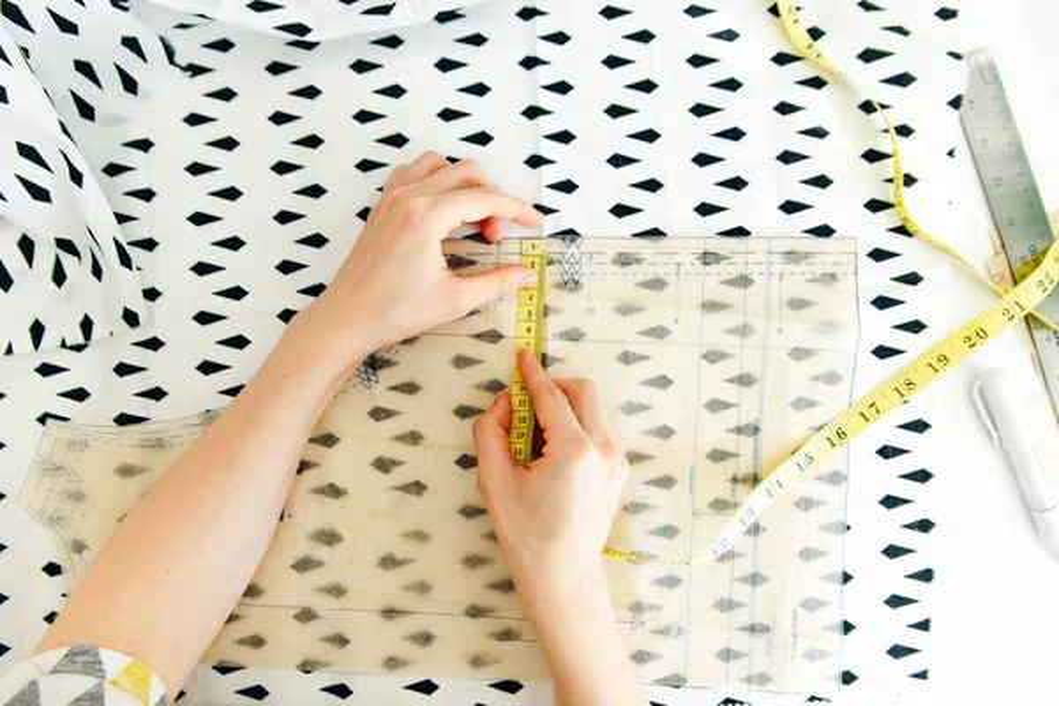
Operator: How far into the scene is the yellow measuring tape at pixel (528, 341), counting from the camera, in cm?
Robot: About 64.9 centimeters.
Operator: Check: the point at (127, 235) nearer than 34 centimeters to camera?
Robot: No
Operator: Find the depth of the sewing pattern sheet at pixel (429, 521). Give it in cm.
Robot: The sewing pattern sheet at pixel (429, 521) sits about 64.8 centimeters away.
